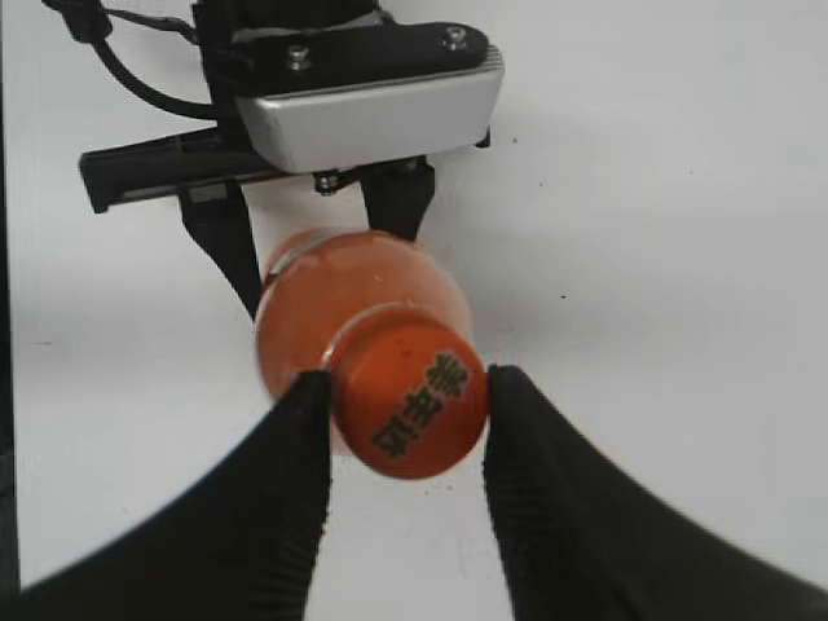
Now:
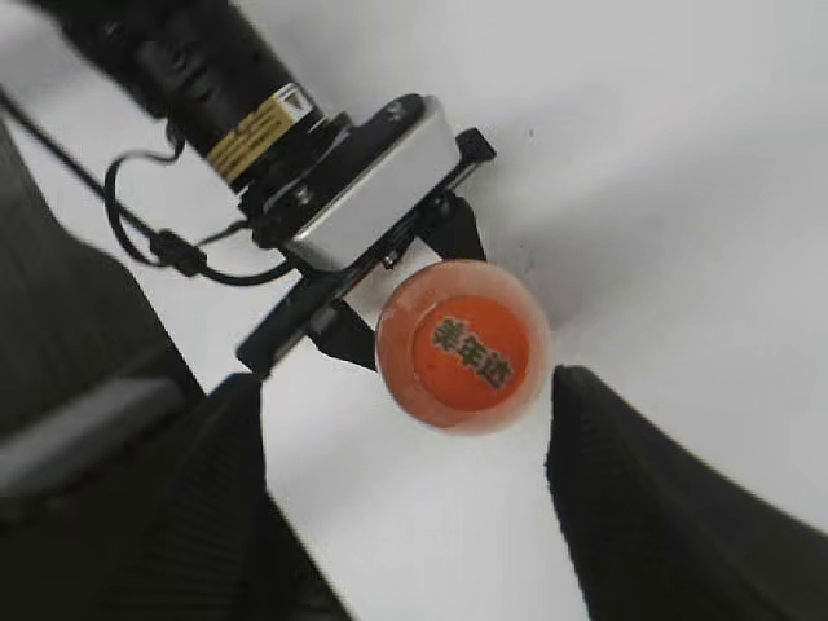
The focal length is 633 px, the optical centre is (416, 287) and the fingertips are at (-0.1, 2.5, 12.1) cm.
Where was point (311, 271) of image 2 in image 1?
[238, 140]
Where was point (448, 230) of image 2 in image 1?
[394, 191]
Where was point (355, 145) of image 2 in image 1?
[388, 45]
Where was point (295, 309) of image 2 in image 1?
[184, 163]
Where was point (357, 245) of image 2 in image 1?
[322, 160]
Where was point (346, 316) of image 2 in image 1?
[235, 207]
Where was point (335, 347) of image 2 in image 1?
[205, 233]
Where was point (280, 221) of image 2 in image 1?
[251, 68]
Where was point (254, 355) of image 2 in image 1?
[99, 177]
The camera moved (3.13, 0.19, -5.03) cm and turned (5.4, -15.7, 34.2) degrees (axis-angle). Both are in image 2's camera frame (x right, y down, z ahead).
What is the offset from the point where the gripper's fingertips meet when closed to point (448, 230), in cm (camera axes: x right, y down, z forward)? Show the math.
In image 1: (394, 191)
Lens distortion: small
Corrected for the turn = (394, 191) rotated by (-5.4, 15.7, -34.2) degrees = (526, 225)
Parallax in x = 526 - 448 = 78 px
Pixels from centre = 526 - 416 = 110 px
Depth = (focal length * move right - pixels from centre * move ahead) / parallax = (633 * 3.13 - 110 * (-5.03)) / 78 = (1981.29 - (-553.3)) / 78 = 2534.59 / 78 = 32.5 cm
Right of the camera = (x - centre x) * depth / focal length = (448 - 416) * 32.5 / 633 = 1.6 cm
Down from the camera = (y - centre y) * depth / focal length = (230 - 287) * 32.5 / 633 = -2.9 cm
From the fingertips = (right, down, depth) - fingertips = (1.6, -2.9, 32.5) - (-0.1, 2.5, 12.1) = (1.7, -5.4, 20.4) cm
Is that point where the fingertips would close? no
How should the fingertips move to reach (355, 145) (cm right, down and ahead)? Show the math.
In image 1: (388, 45)
Lens distortion: small
Corrected for the turn = (388, 45) rotated by (-5.4, 15.7, -34.2) degrees = (440, 115)
Parallax in x = 440 - 355 = 85 px
Pixels from centre = 440 - 416 = 24 px
Depth = (focal length * move right - pixels from centre * move ahead) / parallax = (633 * 3.13 - 24 * (-5.03)) / 85 = (1981.29 - (-120.72)) / 85 = 2102.01 / 85 = 24.7 cm
Right of the camera = (x - centre x) * depth / focal length = (355 - 416) * 24.7 / 633 = -2.4 cm
Down from the camera = (y - centre y) * depth / focal length = (145 - 287) * 24.7 / 633 = -5.5 cm
From the fingertips = (right, down, depth) - fingertips = (-2.4, -5.5, 24.7) - (-0.1, 2.5, 12.1) = (-2.3, -8.0, 12.6) cm
Is that point where the fingertips would close? no
